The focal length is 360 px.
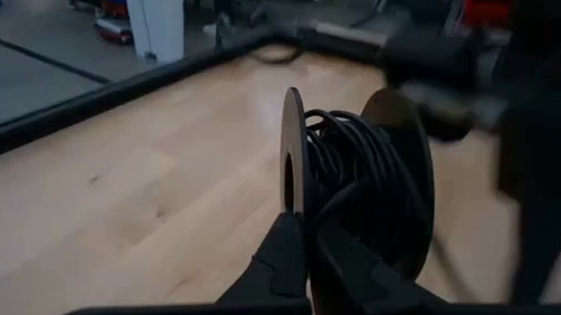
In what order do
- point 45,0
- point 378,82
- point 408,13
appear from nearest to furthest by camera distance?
1. point 378,82
2. point 408,13
3. point 45,0

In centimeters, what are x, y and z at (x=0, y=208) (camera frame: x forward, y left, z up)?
(25.2, 19.9, -3.6)

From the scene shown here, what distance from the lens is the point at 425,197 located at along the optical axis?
117 mm

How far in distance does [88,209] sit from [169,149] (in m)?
0.092

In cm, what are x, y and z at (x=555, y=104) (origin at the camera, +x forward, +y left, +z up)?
(11.6, -8.8, 1.7)

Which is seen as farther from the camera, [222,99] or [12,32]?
[12,32]

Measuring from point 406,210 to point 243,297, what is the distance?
3.01 inches

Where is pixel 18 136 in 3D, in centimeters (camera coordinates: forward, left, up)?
(31.3, 23.0, 1.8)

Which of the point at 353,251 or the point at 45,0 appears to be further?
the point at 45,0

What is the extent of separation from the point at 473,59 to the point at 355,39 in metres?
0.499

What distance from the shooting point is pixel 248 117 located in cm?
39.1

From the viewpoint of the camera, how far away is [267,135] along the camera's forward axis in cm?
36.5

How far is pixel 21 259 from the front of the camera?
0.713 feet

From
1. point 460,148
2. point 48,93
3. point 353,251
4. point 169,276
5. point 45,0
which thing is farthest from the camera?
point 45,0

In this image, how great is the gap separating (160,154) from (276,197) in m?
0.115

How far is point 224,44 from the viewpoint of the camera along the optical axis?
530 millimetres

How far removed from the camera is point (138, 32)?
2675 millimetres

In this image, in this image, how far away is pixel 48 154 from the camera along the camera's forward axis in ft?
1.014

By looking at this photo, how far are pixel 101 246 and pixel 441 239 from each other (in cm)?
23.5

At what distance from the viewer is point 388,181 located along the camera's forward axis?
120 millimetres

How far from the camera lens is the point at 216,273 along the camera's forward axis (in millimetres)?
221

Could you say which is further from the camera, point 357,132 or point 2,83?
point 2,83

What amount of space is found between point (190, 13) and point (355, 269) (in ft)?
11.627
